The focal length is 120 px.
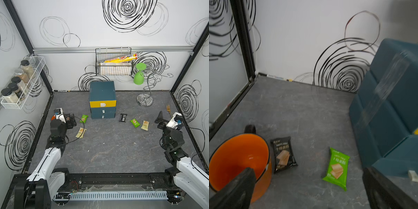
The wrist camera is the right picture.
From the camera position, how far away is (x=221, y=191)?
64mm

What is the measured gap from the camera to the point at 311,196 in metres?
0.229

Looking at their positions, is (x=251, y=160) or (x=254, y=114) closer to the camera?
(x=251, y=160)

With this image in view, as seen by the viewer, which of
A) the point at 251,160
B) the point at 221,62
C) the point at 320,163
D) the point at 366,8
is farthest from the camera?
the point at 366,8

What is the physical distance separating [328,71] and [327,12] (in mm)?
194

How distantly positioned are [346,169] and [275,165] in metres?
0.157

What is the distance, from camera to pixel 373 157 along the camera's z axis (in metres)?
0.250

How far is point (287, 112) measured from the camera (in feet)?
1.211

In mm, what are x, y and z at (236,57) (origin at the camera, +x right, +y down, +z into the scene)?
(-280, -161, 414)

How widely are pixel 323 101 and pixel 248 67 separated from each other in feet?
1.125

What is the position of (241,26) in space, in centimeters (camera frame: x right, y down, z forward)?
(-24.9, -25.3, 39.7)

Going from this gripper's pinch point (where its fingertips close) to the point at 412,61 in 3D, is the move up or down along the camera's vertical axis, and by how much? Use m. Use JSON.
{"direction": "up", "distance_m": 0.117}

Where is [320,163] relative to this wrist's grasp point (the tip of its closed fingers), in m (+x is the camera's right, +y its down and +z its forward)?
(0.019, 0.080, 0.184)

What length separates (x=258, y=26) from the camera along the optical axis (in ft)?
1.410

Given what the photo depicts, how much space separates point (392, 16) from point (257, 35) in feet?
1.569

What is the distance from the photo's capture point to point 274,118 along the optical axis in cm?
34.6

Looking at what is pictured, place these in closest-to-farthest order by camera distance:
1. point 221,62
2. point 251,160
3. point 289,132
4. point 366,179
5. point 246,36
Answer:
point 366,179 < point 251,160 < point 289,132 < point 221,62 < point 246,36

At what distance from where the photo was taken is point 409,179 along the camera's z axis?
0.936ft

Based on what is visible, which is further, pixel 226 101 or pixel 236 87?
pixel 236 87

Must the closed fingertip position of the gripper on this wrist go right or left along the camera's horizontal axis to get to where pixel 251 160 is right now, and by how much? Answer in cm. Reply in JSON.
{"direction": "left", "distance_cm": 12.9}

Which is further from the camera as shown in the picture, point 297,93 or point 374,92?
point 297,93

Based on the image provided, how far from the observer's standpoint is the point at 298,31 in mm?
432

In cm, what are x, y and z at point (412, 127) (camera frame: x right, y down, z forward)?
(14.6, 3.2, 17.9)

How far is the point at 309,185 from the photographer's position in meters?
0.242

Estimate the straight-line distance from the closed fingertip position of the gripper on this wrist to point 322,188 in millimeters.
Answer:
188

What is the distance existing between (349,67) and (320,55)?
0.130m

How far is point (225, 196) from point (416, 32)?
1.991 ft
